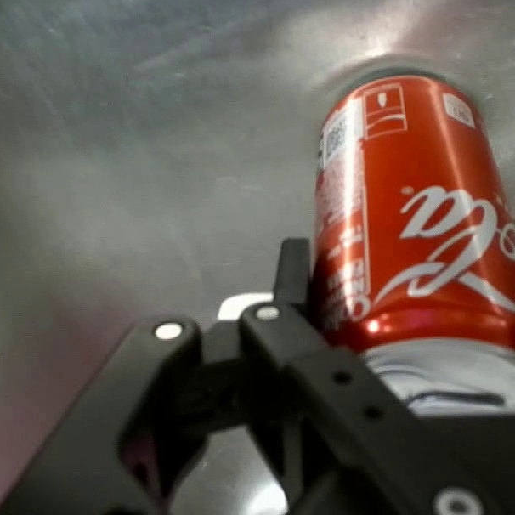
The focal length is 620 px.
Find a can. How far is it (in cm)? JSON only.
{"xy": [423, 297], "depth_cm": 11.4}
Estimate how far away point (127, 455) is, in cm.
8.8
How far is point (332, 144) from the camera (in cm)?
16.7
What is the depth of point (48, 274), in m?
0.221
